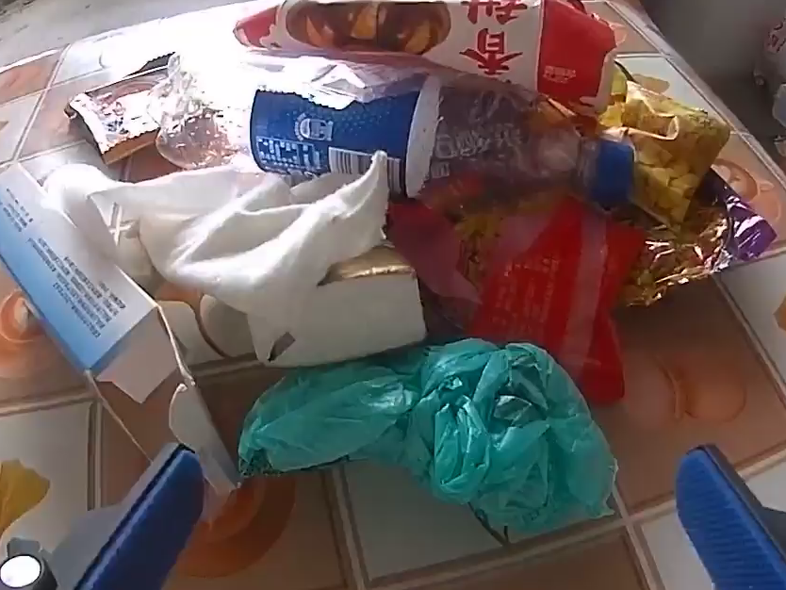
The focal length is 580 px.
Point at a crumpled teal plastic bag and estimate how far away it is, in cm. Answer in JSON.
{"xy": [460, 423], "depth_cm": 16.9}
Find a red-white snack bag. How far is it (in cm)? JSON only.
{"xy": [433, 12], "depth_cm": 21.7}
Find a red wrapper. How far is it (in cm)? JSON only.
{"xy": [549, 285], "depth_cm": 22.0}
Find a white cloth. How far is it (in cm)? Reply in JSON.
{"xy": [282, 234], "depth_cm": 17.8}
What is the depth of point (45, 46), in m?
1.421
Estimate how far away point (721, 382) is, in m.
0.233
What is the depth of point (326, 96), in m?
0.246
